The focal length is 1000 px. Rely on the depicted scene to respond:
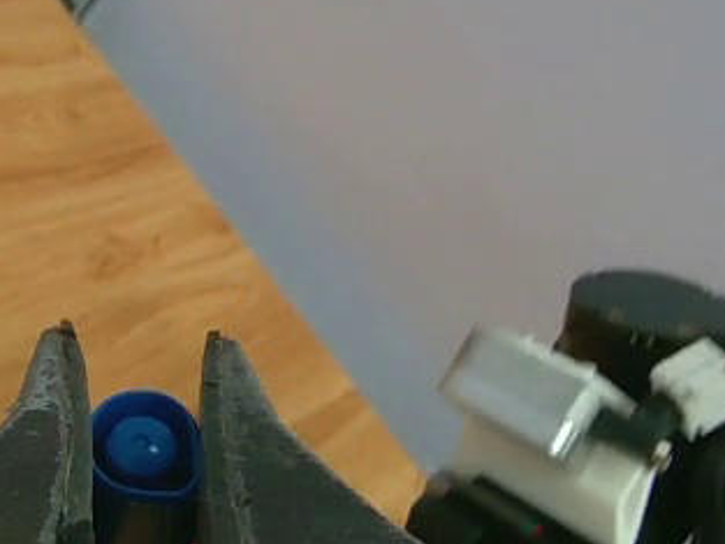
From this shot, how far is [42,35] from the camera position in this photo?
780mm

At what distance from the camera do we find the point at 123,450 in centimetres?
9.7

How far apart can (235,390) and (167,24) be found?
0.80 meters

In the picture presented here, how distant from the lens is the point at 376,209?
2.717ft

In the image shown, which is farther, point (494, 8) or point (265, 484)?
point (494, 8)

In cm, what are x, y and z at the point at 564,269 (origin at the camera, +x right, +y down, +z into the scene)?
(14.3, -0.2, 78.1)

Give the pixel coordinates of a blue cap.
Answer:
(144, 466)

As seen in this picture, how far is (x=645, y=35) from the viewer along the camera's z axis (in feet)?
2.39

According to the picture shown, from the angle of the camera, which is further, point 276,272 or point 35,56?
point 276,272

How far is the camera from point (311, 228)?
85.4 centimetres

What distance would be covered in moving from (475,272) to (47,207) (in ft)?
1.10

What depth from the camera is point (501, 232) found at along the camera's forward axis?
2.605 ft

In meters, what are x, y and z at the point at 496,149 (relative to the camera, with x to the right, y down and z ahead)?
(0.096, -0.093, 0.782)

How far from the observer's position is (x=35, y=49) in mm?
760

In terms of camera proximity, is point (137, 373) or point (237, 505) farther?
point (137, 373)

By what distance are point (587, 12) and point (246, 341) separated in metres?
0.34

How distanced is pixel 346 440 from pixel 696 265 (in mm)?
271

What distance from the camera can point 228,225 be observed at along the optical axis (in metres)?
0.81
